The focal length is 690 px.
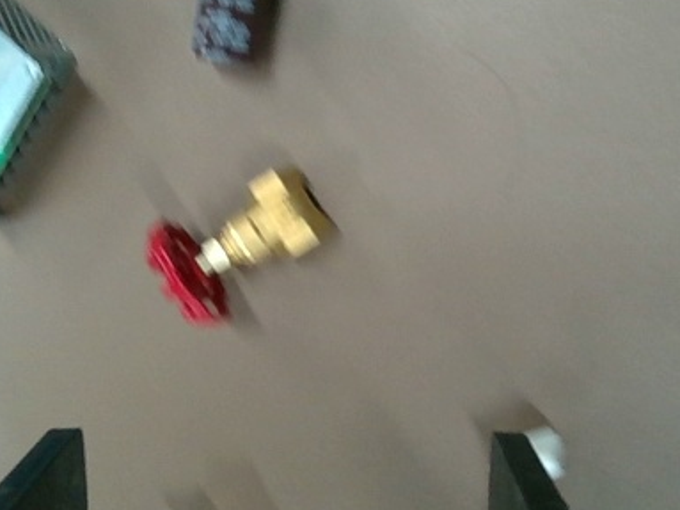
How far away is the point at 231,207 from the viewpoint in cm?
32.6

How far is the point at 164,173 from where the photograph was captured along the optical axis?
33.3 cm

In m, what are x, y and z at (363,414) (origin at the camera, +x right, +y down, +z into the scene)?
(0.011, 0.075, 0.330)

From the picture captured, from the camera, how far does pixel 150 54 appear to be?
1.055 ft

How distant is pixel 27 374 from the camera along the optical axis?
384mm

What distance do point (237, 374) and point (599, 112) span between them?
206 mm

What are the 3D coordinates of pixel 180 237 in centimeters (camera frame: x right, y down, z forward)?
(-7.4, -0.9, 31.5)

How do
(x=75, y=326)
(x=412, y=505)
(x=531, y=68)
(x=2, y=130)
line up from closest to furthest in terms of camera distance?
(x=531, y=68)
(x=2, y=130)
(x=412, y=505)
(x=75, y=326)

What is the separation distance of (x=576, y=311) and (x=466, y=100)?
0.327ft

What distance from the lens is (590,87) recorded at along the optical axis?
10.64 inches

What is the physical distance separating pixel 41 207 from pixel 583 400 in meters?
0.28

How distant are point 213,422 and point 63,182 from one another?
14.5cm

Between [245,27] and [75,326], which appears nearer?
[245,27]

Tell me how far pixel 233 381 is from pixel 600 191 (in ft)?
0.64

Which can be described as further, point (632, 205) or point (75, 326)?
point (75, 326)

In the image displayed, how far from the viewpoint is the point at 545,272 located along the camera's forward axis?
291 millimetres

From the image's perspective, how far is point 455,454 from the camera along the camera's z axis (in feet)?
1.05

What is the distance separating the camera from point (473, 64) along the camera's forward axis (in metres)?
0.28

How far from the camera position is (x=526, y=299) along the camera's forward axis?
0.30 meters

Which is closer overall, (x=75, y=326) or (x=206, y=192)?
(x=206, y=192)

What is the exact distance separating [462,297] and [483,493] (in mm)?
92

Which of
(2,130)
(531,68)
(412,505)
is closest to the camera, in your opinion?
(531,68)

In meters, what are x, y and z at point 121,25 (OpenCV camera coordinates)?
(-0.105, -0.110, 0.323)
